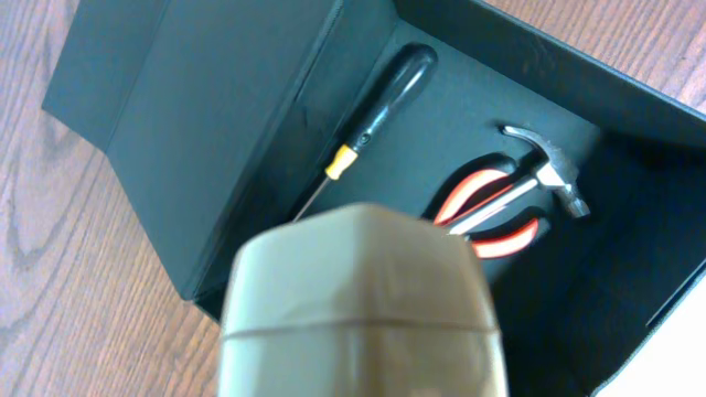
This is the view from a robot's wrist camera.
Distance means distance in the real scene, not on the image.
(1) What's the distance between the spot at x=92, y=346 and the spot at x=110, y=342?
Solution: about 2.3 cm
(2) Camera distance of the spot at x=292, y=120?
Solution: about 17.6 cm
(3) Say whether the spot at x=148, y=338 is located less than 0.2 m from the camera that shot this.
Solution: no
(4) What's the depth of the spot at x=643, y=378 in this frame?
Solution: about 21.3 cm
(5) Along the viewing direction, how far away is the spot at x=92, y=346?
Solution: about 31.6 cm
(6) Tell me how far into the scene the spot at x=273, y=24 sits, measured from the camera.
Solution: about 18.3 cm
